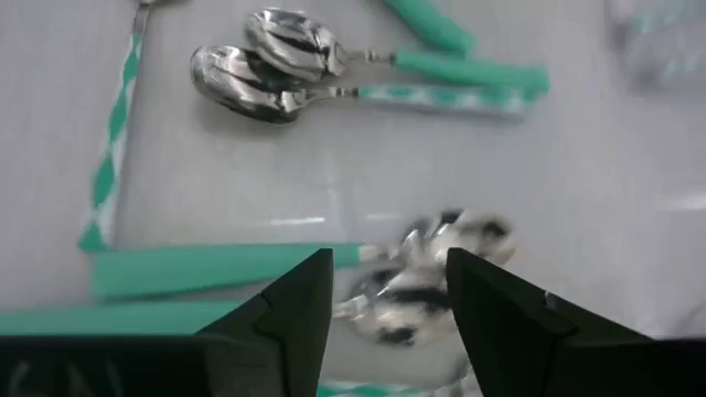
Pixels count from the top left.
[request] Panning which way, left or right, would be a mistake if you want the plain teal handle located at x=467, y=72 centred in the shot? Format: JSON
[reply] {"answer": "left"}
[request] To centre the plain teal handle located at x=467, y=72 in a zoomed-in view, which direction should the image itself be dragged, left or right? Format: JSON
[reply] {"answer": "left"}
